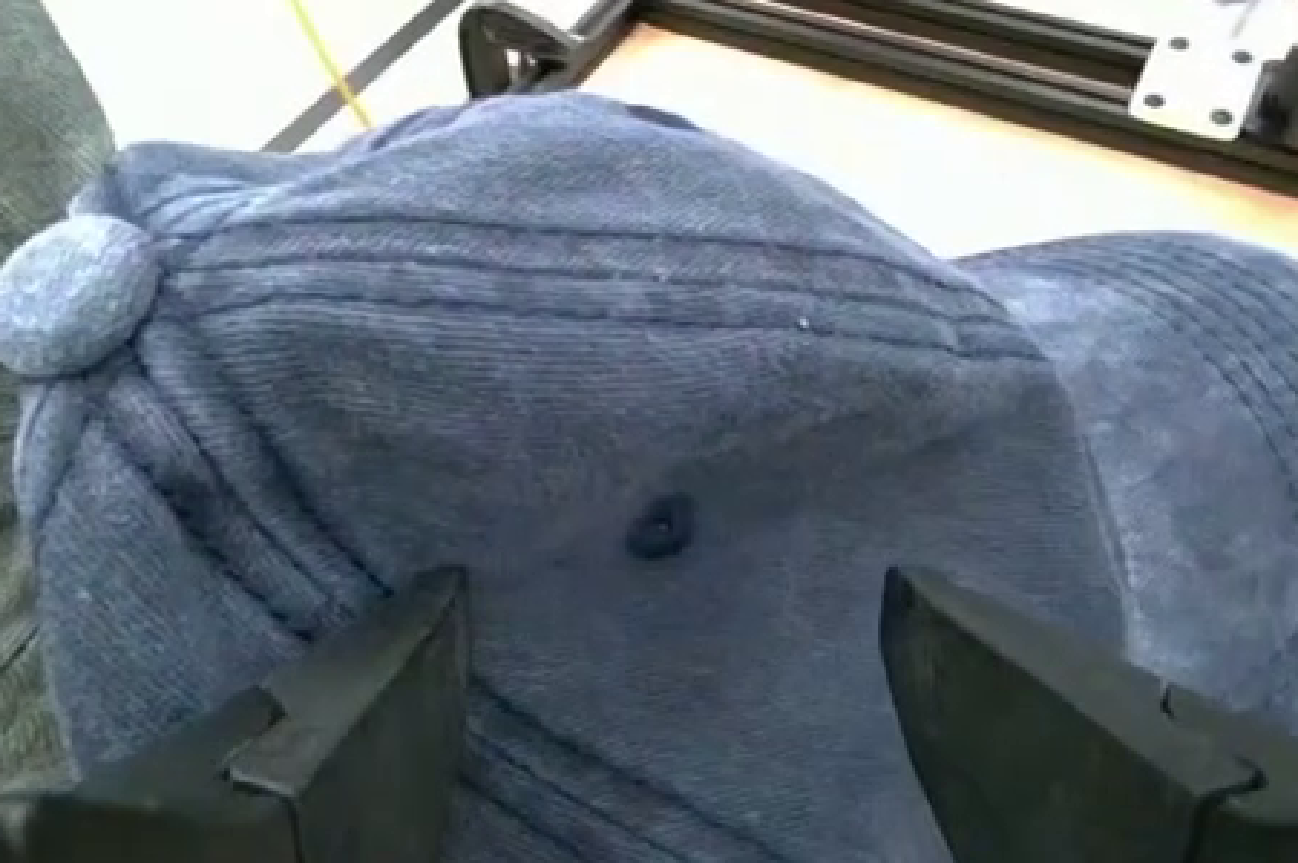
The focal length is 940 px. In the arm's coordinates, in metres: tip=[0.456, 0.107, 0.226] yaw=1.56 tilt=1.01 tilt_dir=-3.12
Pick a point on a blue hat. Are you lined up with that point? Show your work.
Blue hat: pixel (637, 484)
Where the gripper would land if it went straight down: (671, 622)
Error right in the picture ≈ -0.004 m
Error up in the picture ≈ 0.010 m
Picture right, in the arm's axes = (cos(yaw), sin(yaw)) = (cos(1.56), sin(1.56)) = (0.011, 1.000)
Picture up, in the arm's axes = (-sin(yaw), cos(yaw)) = (-1.000, 0.011)
Move = error right × picture right + error up × picture up = -0.004 × (0.011, 1.000) + 0.010 × (-1.000, 0.011) = (-0.010, -0.004) m
New position = tip + move = (0.456, 0.107) + (-0.010, -0.004) = (0.446, 0.103) m
Distance to move = √((-0.010)² + (-0.004)²) = 0.011 m
Lined up (within 0.02 m)? 0.011 < 0.02, so yes
